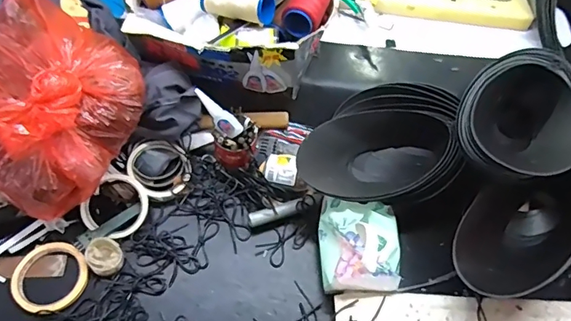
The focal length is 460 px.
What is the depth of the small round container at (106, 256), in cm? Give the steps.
Edge pixels: (84, 256), (124, 256)
True size: about 5.5 cm
Apparent size = 124 - 84 = 40 px
Distance = focal length * true size / apparent size = 460 * 5.5 / 40 = 63.2 cm
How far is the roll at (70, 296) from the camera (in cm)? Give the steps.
Edge pixels: (10, 278), (88, 277)
True size: about 10.5 cm
Apparent size = sqrt((88 - 10)^2 + (278 - 277)^2) = 78 px
Distance = focal length * true size / apparent size = 460 * 10.5 / 78 = 61.9 cm
